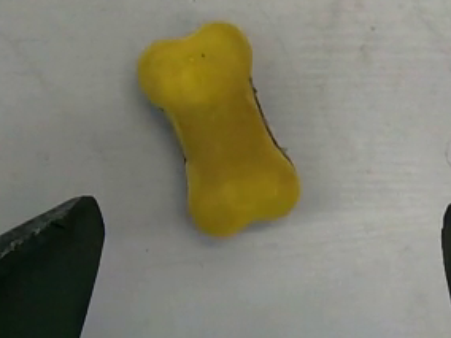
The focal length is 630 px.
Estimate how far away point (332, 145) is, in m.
0.240
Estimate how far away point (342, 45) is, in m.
0.236
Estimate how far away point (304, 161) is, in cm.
24.0
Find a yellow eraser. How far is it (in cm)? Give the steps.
Location: (196, 75)
Edge pixels: (185, 38), (252, 223)
Apparent span = sqrt((252 - 185)**2 + (223 - 38)**2) = 197 px
True span ~ 6.9 cm
Distance from the camera = focal length * true span / apparent span = 630 * 6.9 / 197 = 22.1 cm
